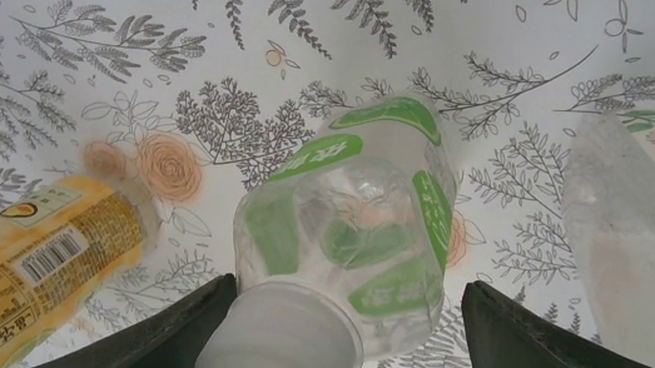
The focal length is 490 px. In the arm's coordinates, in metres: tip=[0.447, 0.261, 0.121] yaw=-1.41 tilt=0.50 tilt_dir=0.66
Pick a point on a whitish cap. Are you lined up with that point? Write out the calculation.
Whitish cap: pixel (279, 366)
Going straight down, the gripper lands at: (348, 286)
Offset right in the image ≈ 0.000 m
Offset up in the image ≈ 0.012 m (measured parallel to the ground, though from here the point appears below the landing spot)
Image right, in the arm's axes = (cos(yaw), sin(yaw)) = (cos(-1.41), sin(-1.41)) = (0.160, -0.987)
Image up, in the arm's axes = (-sin(yaw), cos(yaw)) = (0.987, 0.160)
Move = offset right · image right + offset up · image up = 0.000 · (0.160, -0.987) + 0.012 · (0.987, 0.160) = (0.012, 0.002) m
Target = tip + move = (0.447, 0.261) + (0.012, 0.002) = (0.459, 0.263) m
Length of the move = √(0.012² + 0.002²) = 0.012 m
Lined up (within 0.02 m)? 0.012 < 0.02, so yes
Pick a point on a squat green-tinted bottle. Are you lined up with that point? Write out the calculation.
Squat green-tinted bottle: pixel (358, 219)
Going straight down, the gripper lands at: (348, 286)
Offset right in the image ≈ 0.007 m
Offset up in the image ≈ 0.028 m
Image right, in the arm's axes = (cos(yaw), sin(yaw)) = (cos(-1.41), sin(-1.41)) = (0.160, -0.987)
Image up, in the arm's axes = (-sin(yaw), cos(yaw)) = (0.987, 0.160)
Move = offset right · image right + offset up · image up = 0.007 · (0.160, -0.987) + 0.028 · (0.987, 0.160) = (0.029, -0.002) m
Target = tip + move = (0.447, 0.261) + (0.029, -0.002) = (0.476, 0.259) m
Length of the move = √(0.029² + (-0.002)²) = 0.029 m
Lined up (within 0.02 m)? 0.029 ≥ 0.02, so no
